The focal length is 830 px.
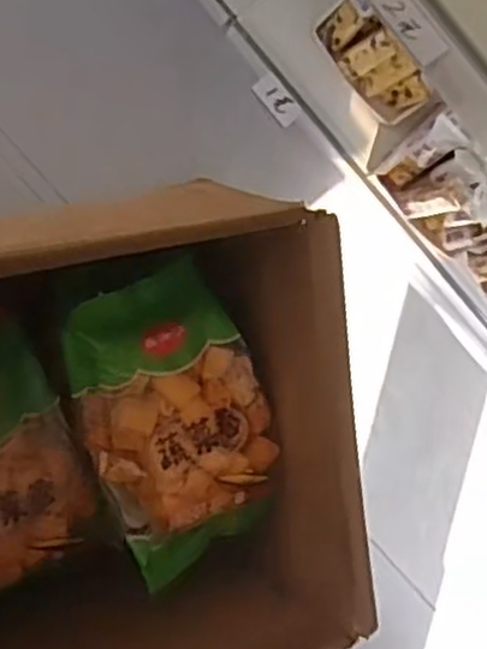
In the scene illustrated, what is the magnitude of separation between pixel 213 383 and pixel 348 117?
73.7 cm

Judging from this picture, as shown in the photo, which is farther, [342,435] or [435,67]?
[435,67]

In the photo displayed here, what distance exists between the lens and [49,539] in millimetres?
504

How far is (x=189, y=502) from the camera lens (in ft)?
1.462

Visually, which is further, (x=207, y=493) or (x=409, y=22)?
(x=409, y=22)

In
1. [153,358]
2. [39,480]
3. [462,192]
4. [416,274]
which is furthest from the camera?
[416,274]

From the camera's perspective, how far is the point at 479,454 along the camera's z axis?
1358 millimetres

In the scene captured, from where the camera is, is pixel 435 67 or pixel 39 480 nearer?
pixel 39 480

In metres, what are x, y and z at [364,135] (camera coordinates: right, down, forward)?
(0.165, -0.258, 1.112)

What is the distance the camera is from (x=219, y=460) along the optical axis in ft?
1.479

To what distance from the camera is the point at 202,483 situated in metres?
0.448

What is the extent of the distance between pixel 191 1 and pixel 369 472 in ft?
2.557

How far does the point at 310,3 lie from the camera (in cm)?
104.4

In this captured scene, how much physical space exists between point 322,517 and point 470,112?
14.28 inches

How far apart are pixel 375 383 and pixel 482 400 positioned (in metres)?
0.173

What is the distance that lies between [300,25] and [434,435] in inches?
26.87

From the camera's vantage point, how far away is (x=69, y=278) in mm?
511

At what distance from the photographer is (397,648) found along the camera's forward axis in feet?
4.719

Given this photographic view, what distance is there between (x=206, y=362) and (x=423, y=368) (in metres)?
0.914

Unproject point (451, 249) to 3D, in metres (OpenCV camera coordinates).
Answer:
(0.276, -0.100, 1.096)

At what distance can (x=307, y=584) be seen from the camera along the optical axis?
46.1 cm

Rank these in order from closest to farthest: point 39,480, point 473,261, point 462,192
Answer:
point 39,480 < point 462,192 < point 473,261

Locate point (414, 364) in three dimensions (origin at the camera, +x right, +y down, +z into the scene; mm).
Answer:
(270, 63, 1319)
